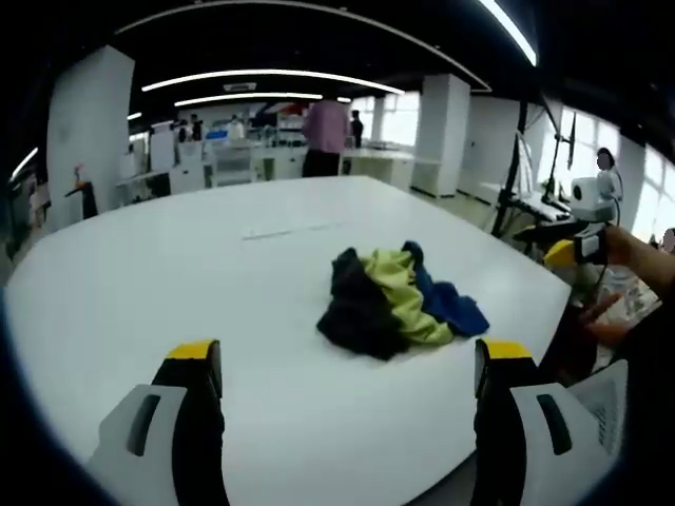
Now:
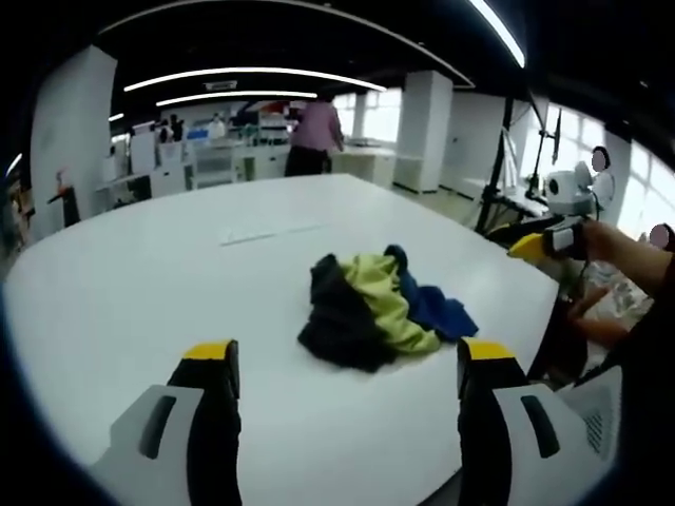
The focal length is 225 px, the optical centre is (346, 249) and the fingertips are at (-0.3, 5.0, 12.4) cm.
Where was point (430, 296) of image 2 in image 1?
[445, 292]
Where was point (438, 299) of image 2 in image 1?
[451, 295]
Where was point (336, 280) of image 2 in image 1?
[356, 273]
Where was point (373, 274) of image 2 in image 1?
[391, 267]
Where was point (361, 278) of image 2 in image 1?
[379, 270]
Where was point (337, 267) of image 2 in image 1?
[356, 260]
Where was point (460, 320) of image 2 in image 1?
[472, 316]
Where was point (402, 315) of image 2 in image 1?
[416, 306]
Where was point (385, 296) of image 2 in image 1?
[401, 288]
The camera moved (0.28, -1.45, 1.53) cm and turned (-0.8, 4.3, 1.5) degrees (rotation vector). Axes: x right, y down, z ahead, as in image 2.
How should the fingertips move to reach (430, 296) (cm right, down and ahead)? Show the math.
In image 1: (445, 292)
Lens distortion: small
Without the rotation = (445, 292) rotated by (0.8, -4.3, -1.5) degrees = (426, 285)
Disparity in y = 285 - 296 = -11 px
Pixels from centre = 285 - 249 = 36 px
Depth = (focal length × move down - pixels from centre × move ahead) / disparity = (225 × (-1.45) - 36 × 1.53) / (-11) = (-326.25 - 55.08) / (-11) = -381.33 / (-11) = 34.7 cm
Right of the camera ≈ 13.9 cm
Down from the camera ≈ 7.8 cm
From the fingertips = (right, down, depth) - fingertips = (13.9, 7.8, 34.7) - (-0.3, 5.0, 12.4) = (14.2, 2.8, 22.3) cm
Between the fingers? no
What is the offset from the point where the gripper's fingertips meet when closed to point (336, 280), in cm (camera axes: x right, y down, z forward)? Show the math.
In image 1: (356, 273)
Lens distortion: too large to triangulate
Depth ≈ 30.0 cm
Right of the camera = (x - centre x) × depth / focal length = (336 - 346) × 30.0 / 225 = -1.3 cm
Down from the camera = (y - centre y) × depth / focal length = (280 - 249) × 30.0 / 225 = 4.1 cm
From the fingertips = (right, down, depth) - fingertips = (-1.3, 4.1, 30.0) - (-0.3, 5.0, 12.4) = (-1.0, -0.9, 17.6) cm
Between the fingers? no
